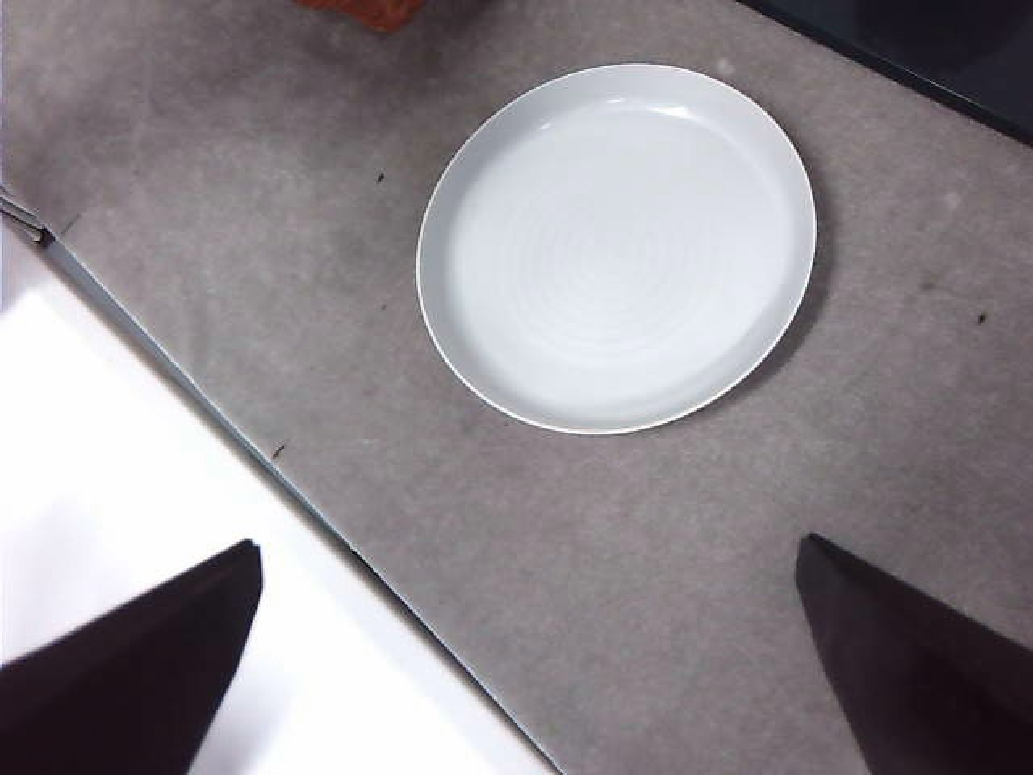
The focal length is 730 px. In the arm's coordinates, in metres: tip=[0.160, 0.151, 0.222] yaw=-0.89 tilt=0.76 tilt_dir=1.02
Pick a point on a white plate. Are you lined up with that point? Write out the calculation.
White plate: pixel (615, 254)
Going straight down, the gripper lands at: (675, 611)
Error right in the image ≈ -0.017 m
Error up in the image ≈ 0.163 m
Image right, in the arm's axes = (cos(yaw), sin(yaw)) = (cos(-0.89), sin(-0.89)) = (0.629, -0.777)
Image up, in the arm's axes = (-sin(yaw), cos(yaw)) = (0.777, 0.629)
Move = error right · image right + error up · image up = -0.017 · (0.629, -0.777) + 0.163 · (0.777, 0.629) = (0.116, 0.116) m
New position = tip + move = (0.160, 0.151) + (0.116, 0.116) = (0.276, 0.267) m
Distance to move = √(0.116² + 0.116²) = 0.164 m
Lined up (within 0.02 m)? 0.164 ≥ 0.02, so no
